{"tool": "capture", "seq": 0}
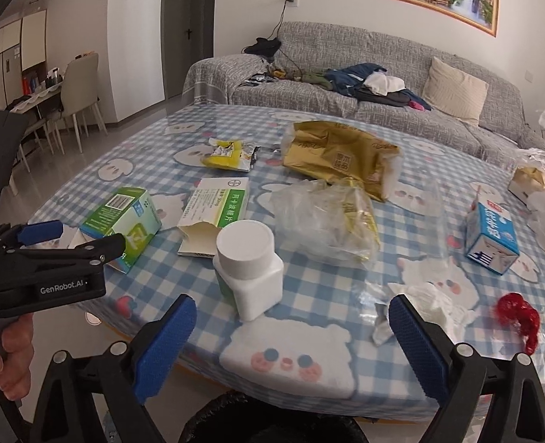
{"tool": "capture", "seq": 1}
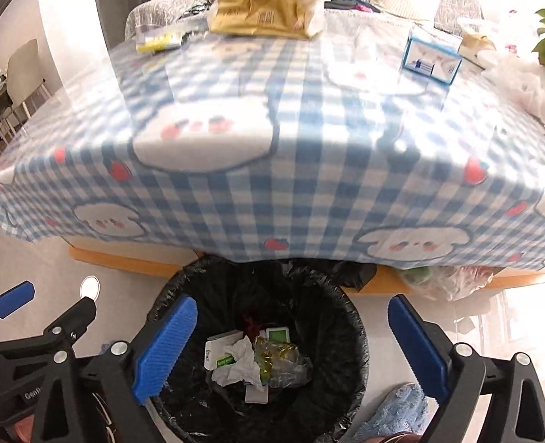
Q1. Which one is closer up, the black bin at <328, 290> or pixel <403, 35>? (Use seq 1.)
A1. The black bin at <328, 290>

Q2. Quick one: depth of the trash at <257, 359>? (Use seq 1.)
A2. Approximately 0.394 m

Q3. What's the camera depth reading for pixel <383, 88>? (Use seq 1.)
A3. Approximately 0.174 m

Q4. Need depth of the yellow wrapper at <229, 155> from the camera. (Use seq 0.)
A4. Approximately 0.341 m

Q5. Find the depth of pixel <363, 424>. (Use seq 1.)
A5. Approximately 0.339 m

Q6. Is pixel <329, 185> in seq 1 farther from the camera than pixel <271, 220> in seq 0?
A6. No

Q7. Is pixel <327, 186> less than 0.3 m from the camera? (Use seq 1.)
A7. Yes

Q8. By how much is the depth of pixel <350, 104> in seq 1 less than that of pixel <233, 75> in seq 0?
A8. 0.939 m

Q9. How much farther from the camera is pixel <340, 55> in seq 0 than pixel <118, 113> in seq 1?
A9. 1.123 m

